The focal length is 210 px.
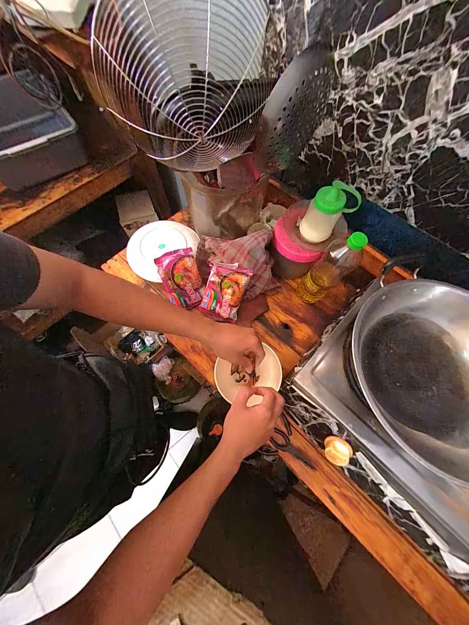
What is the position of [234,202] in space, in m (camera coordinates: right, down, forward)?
(0.000, -0.258, 0.502)

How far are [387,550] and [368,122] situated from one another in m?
0.851

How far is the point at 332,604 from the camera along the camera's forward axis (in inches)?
31.23

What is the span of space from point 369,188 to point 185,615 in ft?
2.725

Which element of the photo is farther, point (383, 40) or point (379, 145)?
point (379, 145)

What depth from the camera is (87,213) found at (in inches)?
38.55

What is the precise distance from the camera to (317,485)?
46.1 centimetres

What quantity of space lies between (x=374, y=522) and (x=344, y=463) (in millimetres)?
183

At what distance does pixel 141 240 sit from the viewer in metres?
0.567

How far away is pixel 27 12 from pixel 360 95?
755 millimetres

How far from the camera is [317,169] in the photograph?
1.840 ft

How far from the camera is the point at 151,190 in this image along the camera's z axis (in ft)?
3.537

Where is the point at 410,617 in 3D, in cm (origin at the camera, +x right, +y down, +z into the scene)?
(58.1, 100.7, 70.2)

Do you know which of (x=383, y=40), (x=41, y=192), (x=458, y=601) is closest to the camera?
(x=383, y=40)

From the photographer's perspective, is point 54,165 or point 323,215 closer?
point 323,215

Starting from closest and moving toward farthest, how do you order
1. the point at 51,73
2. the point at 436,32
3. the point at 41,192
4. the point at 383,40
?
the point at 436,32 < the point at 383,40 < the point at 51,73 < the point at 41,192

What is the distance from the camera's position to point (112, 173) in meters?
0.780

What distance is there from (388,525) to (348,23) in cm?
92.4

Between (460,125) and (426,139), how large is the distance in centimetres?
4.3

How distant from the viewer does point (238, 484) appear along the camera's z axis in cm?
101.1

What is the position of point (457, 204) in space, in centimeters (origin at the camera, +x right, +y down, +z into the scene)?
(44.3, -21.5, 42.2)

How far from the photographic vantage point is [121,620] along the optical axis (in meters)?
0.233

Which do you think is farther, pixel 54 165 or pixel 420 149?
pixel 54 165
